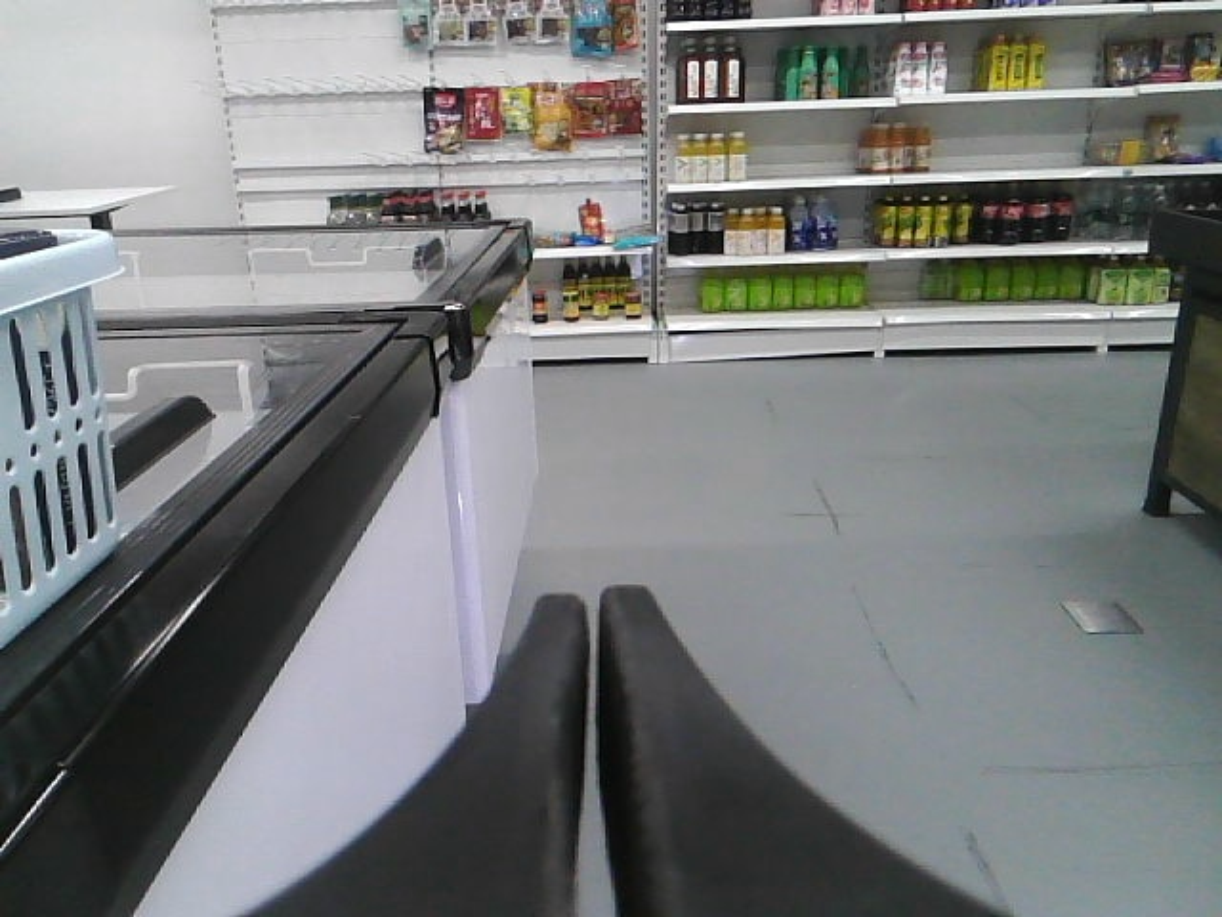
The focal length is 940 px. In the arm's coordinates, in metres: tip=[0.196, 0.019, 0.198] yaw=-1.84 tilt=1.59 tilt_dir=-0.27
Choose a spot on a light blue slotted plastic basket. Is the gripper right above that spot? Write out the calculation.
Light blue slotted plastic basket: at (42, 430)
Spot straight below the gripper: below the image
Error right in the image ≈ -0.218 m
Error up in the image ≈ 0.265 m
Image right, in the arm's axes = (cos(yaw), sin(yaw)) = (cos(-1.84), sin(-1.84)) = (-0.266, -0.964)
Image up, in the arm's axes = (-sin(yaw), cos(yaw)) = (0.964, -0.266)
Move = error right × image right + error up × image up = -0.218 × (-0.266, -0.964) + 0.265 × (0.964, -0.266) = (0.313, 0.140) m
Goal = tip + move = (0.196, 0.019) + (0.313, 0.140) = (0.509, 0.159) m
Length of the move = √(0.313² + 0.140²) = 0.343 m
Lined up (within 0.02 m)? 0.343 ≥ 0.02, so no
